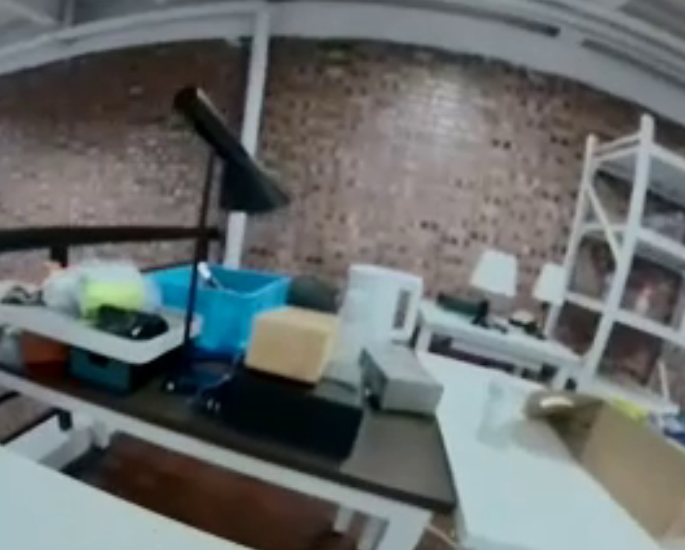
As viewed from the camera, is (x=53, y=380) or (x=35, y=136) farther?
(x=35, y=136)

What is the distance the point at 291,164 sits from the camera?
2.72 metres

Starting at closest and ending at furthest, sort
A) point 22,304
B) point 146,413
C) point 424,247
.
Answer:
point 146,413, point 22,304, point 424,247

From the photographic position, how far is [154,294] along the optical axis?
2.326ft

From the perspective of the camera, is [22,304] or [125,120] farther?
[125,120]

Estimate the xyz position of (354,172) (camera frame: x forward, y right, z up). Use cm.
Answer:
(269.4, 8.8, 66.3)

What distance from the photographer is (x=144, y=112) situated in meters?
2.77

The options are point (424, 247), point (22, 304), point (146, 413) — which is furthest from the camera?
point (424, 247)

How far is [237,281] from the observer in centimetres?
118.8

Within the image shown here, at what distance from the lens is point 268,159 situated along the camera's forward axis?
2.73 m

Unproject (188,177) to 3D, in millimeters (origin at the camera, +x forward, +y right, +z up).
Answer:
(2781, -1080, 756)

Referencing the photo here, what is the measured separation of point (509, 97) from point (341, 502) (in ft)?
9.04

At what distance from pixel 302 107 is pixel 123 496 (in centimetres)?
255.6

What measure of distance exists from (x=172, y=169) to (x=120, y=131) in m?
0.59

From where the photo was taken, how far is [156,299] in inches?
28.28

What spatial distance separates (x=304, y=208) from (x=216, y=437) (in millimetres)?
2322

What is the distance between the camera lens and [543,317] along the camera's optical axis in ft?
8.06

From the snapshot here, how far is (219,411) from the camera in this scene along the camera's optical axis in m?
0.56

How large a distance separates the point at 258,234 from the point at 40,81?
253.8 centimetres

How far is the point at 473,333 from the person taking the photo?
1873mm

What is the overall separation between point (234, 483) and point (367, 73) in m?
2.57

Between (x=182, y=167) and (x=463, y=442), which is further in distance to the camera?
(x=182, y=167)

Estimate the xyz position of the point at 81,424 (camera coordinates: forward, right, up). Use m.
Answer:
(1.347, -1.110, -0.619)
